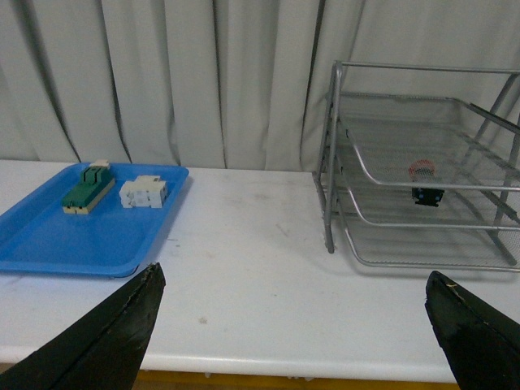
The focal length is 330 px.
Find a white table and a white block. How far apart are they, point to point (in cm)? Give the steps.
White table: pixel (251, 276), depth ≈ 46.1 cm
White block: pixel (144, 192), depth ≈ 59.3 cm
Difference across the image ≈ 23.4 cm
Depth difference = 59.3 - 46.1 = 13.2 cm
Distance = sqrt(difference across the image^2 + depth difference^2) = sqrt(23.4^2 + 13.2^2) = 26.9 cm
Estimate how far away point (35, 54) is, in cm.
62.1
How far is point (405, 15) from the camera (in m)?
0.56
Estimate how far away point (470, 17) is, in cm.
55.6
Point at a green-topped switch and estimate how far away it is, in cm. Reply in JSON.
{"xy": [88, 188], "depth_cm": 60.7}
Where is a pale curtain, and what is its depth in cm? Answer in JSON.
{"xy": [203, 80], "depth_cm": 62.8}
